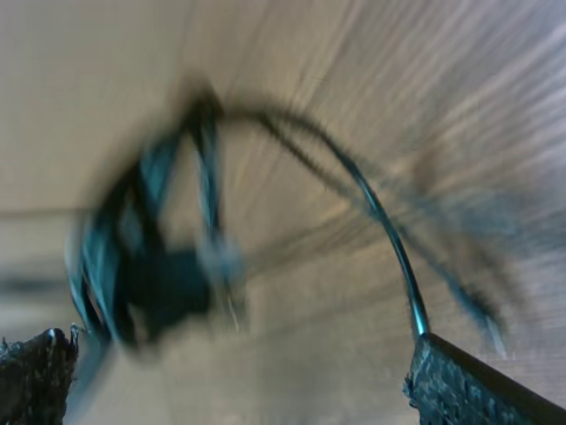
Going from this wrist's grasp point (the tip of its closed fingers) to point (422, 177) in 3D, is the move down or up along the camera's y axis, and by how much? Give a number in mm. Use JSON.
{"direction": "up", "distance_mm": 57}

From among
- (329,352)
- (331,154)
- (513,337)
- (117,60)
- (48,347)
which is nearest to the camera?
(48,347)

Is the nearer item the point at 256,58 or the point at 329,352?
the point at 329,352

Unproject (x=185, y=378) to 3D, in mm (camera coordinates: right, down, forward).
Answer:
(-201, 340, 771)

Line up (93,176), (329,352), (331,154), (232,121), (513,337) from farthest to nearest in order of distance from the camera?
(93,176) → (232,121) → (329,352) → (331,154) → (513,337)

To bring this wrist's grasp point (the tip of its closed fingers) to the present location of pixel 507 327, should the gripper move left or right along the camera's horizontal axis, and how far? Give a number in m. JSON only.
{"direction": "right", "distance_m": 0.130}

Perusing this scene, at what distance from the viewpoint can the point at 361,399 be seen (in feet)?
1.063

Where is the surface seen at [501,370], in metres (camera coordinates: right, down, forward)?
(0.121, 0.088, 0.224)

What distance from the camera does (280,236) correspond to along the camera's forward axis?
40.4cm

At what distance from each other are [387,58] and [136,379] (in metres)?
0.920

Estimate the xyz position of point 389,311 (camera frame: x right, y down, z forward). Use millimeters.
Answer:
(77, 72, 288)

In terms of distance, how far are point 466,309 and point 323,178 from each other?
0.494 feet

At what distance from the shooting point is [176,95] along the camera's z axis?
2.102ft

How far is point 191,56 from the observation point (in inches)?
22.21

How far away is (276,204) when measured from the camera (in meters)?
0.404

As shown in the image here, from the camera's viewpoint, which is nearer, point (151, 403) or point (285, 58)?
point (285, 58)

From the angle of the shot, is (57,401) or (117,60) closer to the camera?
(57,401)

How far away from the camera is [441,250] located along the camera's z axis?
24.7 centimetres

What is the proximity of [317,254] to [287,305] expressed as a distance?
85mm

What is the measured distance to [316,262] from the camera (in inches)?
14.04

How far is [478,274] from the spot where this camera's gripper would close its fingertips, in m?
0.180

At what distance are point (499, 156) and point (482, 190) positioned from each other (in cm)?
2.0

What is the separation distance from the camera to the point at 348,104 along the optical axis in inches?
11.80

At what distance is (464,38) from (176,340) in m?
0.766

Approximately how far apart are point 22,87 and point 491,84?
2.088ft

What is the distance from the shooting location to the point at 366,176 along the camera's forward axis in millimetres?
292

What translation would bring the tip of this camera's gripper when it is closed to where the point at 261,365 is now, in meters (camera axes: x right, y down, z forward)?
(-0.019, 0.155, 0.380)
